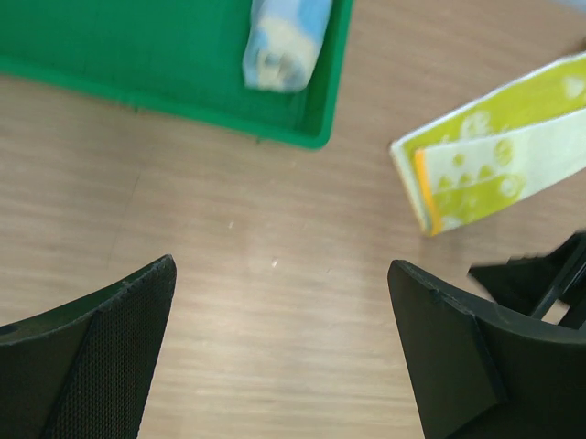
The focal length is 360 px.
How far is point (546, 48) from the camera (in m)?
0.498
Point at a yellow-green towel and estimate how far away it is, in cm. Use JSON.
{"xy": [504, 155], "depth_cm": 46.9}
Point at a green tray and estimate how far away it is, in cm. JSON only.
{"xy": [138, 55], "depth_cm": 36.0}
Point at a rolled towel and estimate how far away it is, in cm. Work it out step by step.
Location: (285, 41)
Edge pixels: (249, 37), (320, 49)
Apparent size = √((320 - 249)² + (49 - 37)²) = 72 px
Actual size ≈ 7.0 cm
Distance from the camera = focal length × actual size / apparent size = 360 × 7.0 / 72 = 35.0 cm
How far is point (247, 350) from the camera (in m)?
0.389
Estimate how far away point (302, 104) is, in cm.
40.3
